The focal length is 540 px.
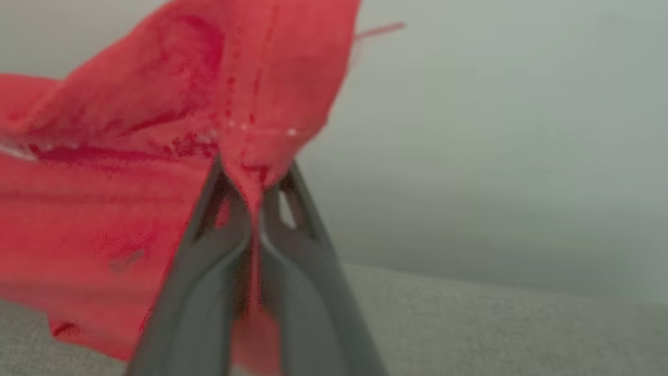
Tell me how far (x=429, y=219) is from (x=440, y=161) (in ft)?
0.232

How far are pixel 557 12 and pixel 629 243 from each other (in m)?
0.255

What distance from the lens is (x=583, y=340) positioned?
276 mm

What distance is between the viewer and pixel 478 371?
25.2 cm

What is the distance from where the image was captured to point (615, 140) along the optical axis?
39.6cm

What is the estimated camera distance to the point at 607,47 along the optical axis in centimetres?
33.6

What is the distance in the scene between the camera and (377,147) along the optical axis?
0.408 metres

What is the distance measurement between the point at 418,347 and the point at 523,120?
19.4cm

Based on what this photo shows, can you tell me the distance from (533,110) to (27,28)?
342 millimetres

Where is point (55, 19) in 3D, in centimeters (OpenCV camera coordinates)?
(-18.1, -10.9, 31.7)

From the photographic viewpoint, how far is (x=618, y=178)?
0.427 metres

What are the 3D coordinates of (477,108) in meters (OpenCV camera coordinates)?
(0.095, -0.054, 0.375)

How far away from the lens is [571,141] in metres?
0.397

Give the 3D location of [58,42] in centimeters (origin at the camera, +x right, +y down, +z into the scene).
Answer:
(-18.5, -9.8, 33.1)

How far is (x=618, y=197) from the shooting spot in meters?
0.444

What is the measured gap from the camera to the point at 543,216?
0.466 meters
